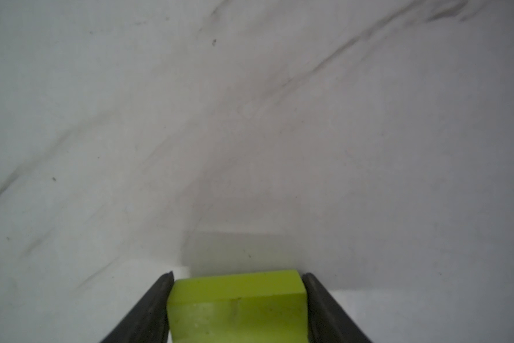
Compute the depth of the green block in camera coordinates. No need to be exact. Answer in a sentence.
That's 3 inches.
